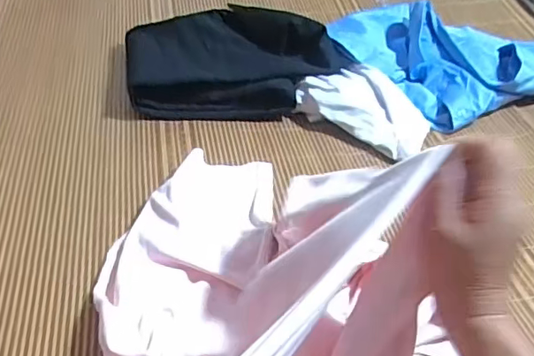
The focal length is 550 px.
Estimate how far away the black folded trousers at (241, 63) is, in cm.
83.1
